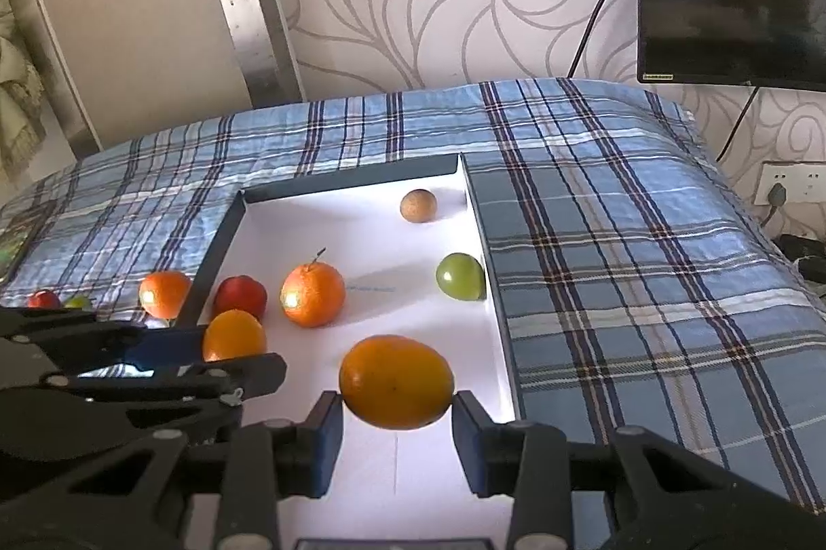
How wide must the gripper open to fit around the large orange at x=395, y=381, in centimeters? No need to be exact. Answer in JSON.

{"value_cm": 3}

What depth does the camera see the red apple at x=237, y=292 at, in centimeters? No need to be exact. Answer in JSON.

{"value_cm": 29}

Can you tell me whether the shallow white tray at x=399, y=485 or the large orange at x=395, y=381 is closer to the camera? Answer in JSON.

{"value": "large orange"}

